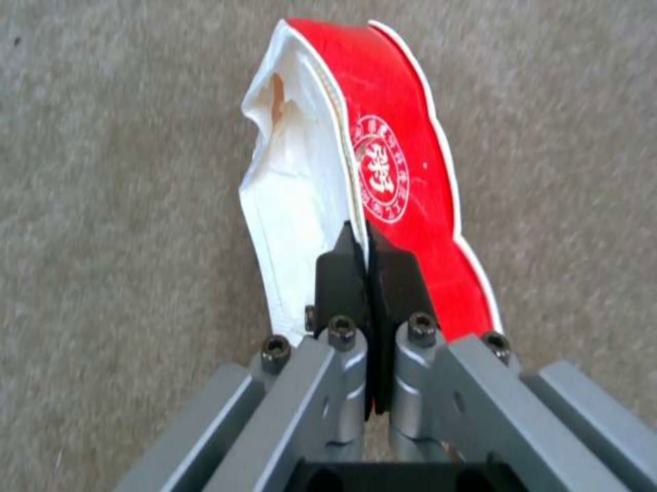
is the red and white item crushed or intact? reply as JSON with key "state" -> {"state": "crushed"}
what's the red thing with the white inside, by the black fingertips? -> It looks like a paper cup.
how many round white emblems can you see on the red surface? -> just one
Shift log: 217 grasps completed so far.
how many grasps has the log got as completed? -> The log shows 217 grasps completed.
How far does the camera sit from pixel (282,61)? -> About 164 millimeters
If you measured from the camera, would pixel (533,175) or the red cup at pixel (404,171) be closer? -> The red cup at pixel (404,171)
Which lies at a shorter distance from the camera: pixel (360,244) or pixel (40,402)? -> Pixel (360,244)
Kindly provide the distance between pixel (533,175) and the red cup at pixel (404,171). -> About 104 millimeters
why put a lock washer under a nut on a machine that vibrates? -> It helps keep the nut from working loose under vibration.
